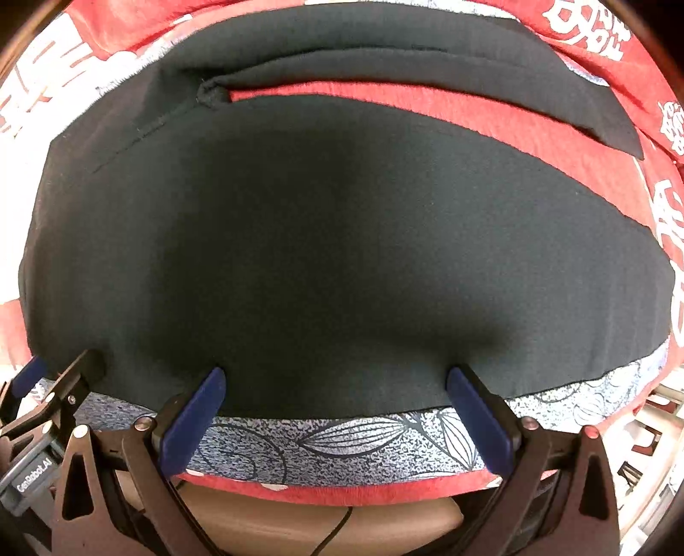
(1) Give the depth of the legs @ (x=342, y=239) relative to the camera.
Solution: around 112 mm
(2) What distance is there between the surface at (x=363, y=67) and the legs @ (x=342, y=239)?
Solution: around 105 mm
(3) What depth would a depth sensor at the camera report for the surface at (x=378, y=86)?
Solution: around 116 mm
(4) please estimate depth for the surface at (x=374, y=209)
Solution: around 111 mm
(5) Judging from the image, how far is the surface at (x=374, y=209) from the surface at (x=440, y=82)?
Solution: around 97 mm
